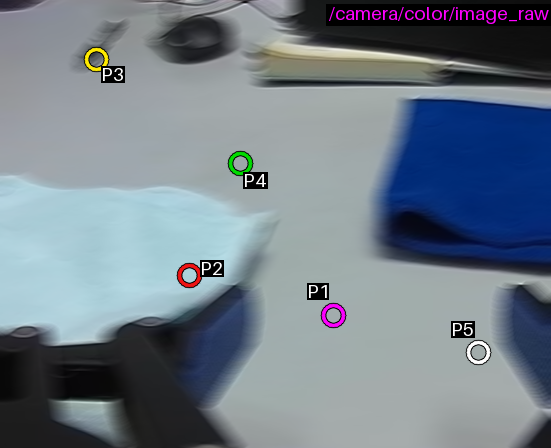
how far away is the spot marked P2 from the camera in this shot Estimated at 254 millimeters.
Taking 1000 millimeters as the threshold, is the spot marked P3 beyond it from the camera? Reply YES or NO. NO
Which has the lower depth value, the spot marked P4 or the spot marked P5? The spot marked P5 is closest.
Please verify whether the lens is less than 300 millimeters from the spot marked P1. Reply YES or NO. YES
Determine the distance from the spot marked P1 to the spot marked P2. About 65 millimeters apart.
